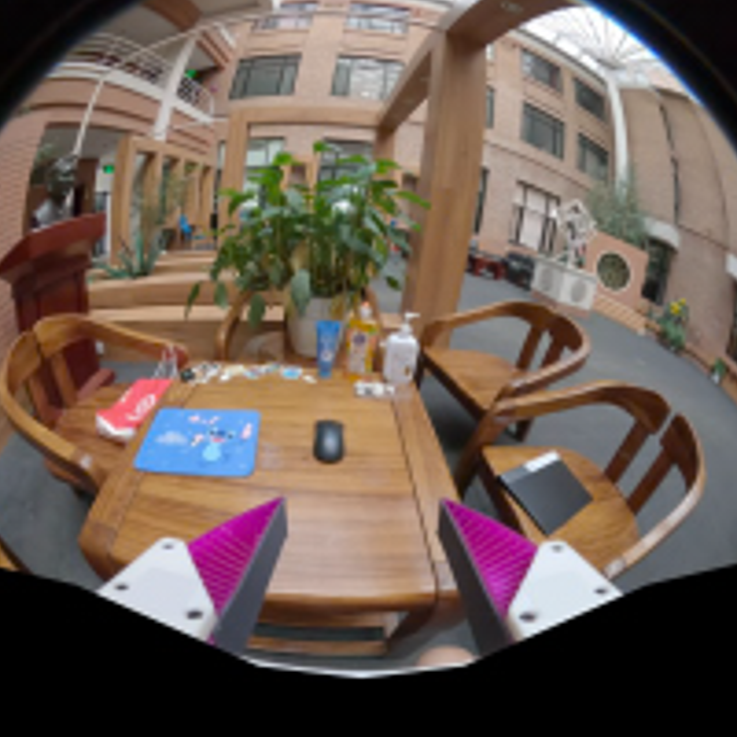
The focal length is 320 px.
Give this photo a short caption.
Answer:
Gripper at a wooden atrium table
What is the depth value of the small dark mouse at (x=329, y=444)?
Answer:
The depth is 609 mm.
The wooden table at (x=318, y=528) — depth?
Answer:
The depth is 460 mm.
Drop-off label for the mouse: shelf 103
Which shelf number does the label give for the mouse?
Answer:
Shelf 103
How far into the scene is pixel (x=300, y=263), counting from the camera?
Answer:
Roughly 1149 mm from the viewpoint.
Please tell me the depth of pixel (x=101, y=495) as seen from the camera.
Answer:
Looks like 393 mm.
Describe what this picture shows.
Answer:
A gripper with two magenta-lined fingers reaches toward a wooden table surrounded by wooden chairs, with a computer mouse, a blue mat, bottles and a leafy plant, inside a brick-walled atrium.
